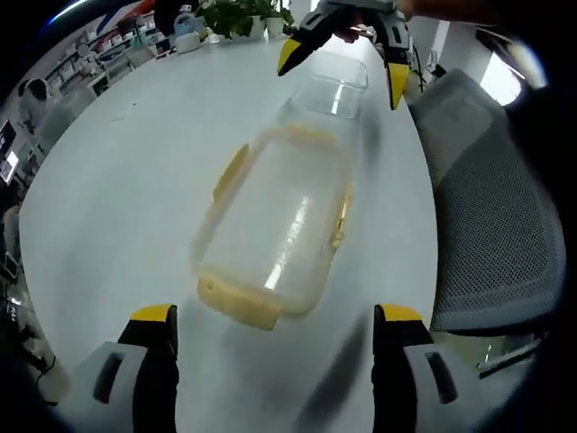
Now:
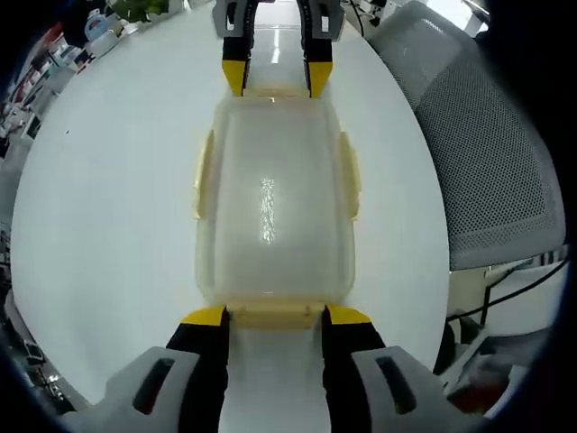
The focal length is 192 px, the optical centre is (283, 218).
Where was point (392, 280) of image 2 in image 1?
[362, 316]
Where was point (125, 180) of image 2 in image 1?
[169, 159]
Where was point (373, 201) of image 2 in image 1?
[363, 238]
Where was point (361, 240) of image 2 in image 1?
[340, 267]
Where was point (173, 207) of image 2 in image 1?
[198, 191]
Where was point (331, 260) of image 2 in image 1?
[307, 274]
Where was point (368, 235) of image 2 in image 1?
[348, 265]
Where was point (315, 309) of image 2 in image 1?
[273, 309]
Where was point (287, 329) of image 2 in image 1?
[245, 320]
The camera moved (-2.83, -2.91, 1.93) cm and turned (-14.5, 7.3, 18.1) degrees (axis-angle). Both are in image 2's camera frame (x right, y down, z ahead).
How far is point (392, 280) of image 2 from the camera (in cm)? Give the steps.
Same point in image 1: (362, 316)
Lens distortion: too large to triangulate
Estimated depth ≈ 13.3 cm
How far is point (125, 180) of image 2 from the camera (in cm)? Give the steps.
Same point in image 1: (169, 159)
Lens distortion: too large to triangulate
Estimated depth ≈ 14.2 cm
